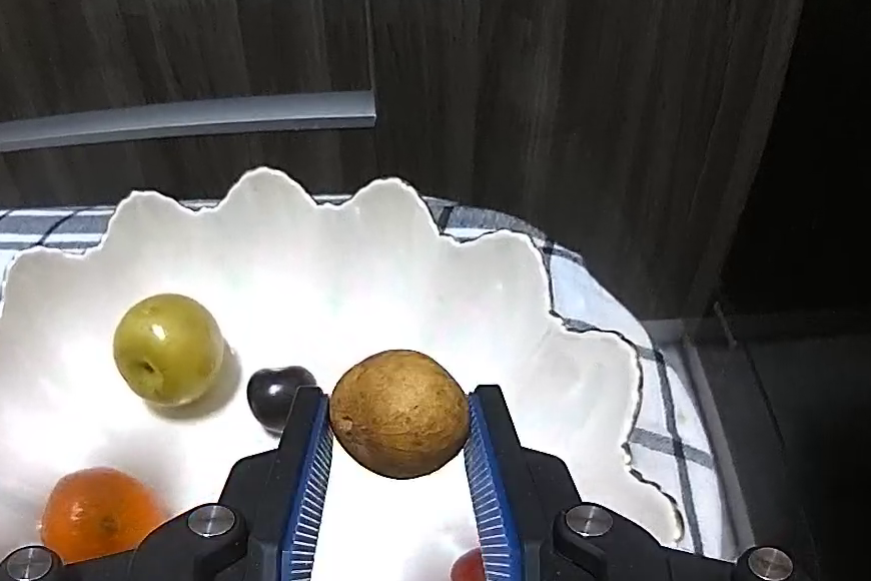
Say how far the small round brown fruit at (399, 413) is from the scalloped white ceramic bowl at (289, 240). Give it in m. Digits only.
0.18

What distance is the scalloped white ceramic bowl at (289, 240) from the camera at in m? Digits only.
0.28

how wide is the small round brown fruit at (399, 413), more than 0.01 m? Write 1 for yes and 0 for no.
1

